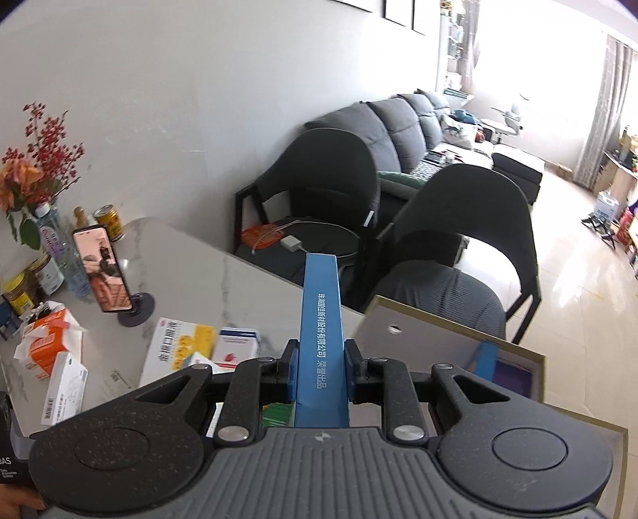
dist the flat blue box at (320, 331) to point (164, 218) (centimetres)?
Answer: 89.1 cm
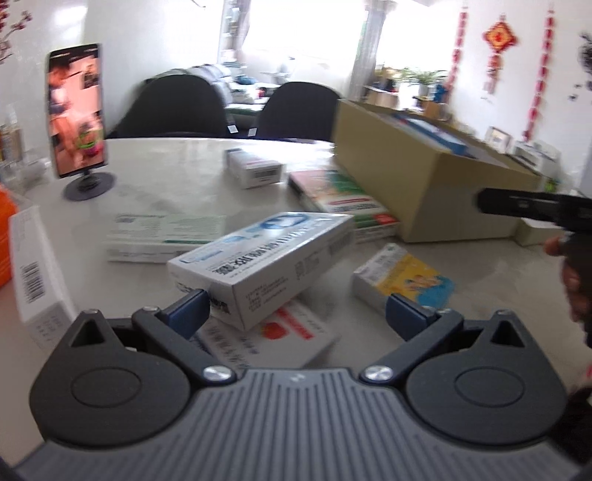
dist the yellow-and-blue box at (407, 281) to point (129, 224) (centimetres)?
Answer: 25.5 cm
